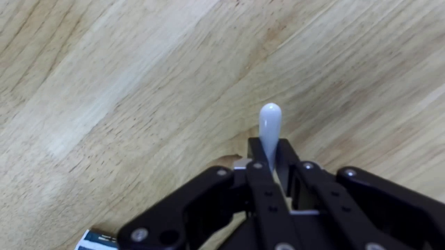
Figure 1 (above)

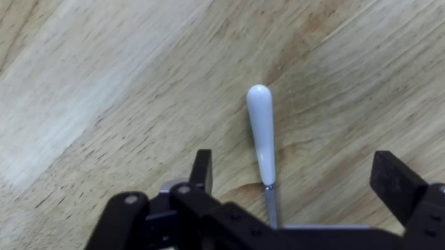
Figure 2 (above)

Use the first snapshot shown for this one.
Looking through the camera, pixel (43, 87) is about 0.203 meters away.
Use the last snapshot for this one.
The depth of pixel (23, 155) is 0.188 meters.
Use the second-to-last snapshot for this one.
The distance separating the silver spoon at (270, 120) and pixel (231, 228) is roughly 0.126 meters.
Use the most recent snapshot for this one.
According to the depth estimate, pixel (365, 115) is 0.166 meters from the camera.
